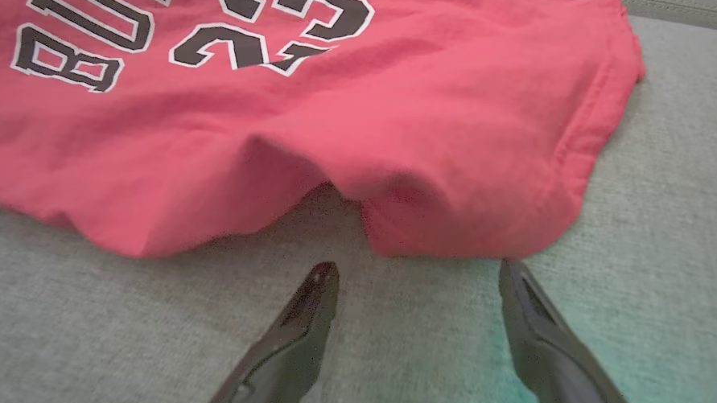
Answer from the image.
(1) How far does the spot at <595, 233> sit from the spot at <233, 350>, in cm?
Solution: ~11.6 cm
(2) Range to the spot at <190, 232>, in cm?
Solution: ~11.1 cm
(3) Report the depth value at the spot at <595, 233>. (Unit: cm)
Solution: ~12.2 cm
(4) Find the distance between the spot at <299, 63> and the camera. (Unit: cm)
Solution: ~18.2 cm
